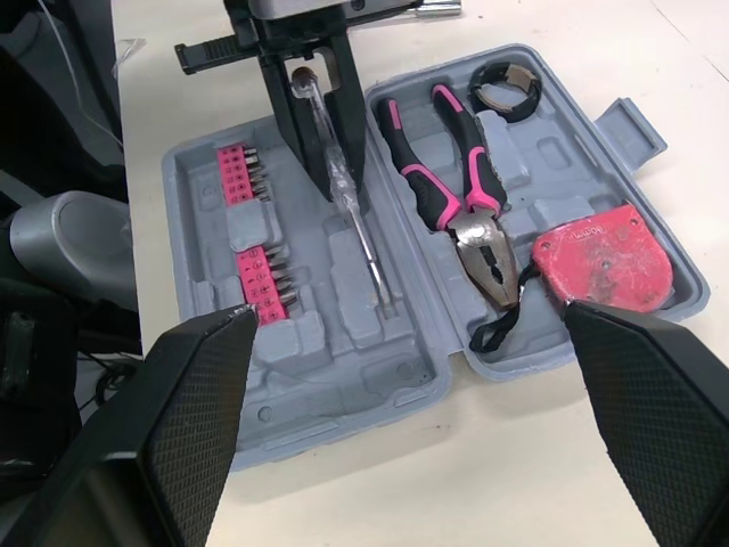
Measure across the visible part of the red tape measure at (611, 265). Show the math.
True size ~ 5.6 cm
Edge pixels: (550, 286), (664, 249)
Apparent size = sqrt((664 - 550)**2 + (286 - 249)**2) = 120 px
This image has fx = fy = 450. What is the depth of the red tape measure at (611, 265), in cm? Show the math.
Distance from the camera = focal length * true size / apparent size = 450 * 5.6 / 120 = 21.0 cm
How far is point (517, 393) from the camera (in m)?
0.210
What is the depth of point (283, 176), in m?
0.278
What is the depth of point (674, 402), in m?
0.065
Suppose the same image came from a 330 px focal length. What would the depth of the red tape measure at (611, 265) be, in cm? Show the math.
Distance from the camera = focal length * true size / apparent size = 330 * 5.6 / 120 = 15.4 cm
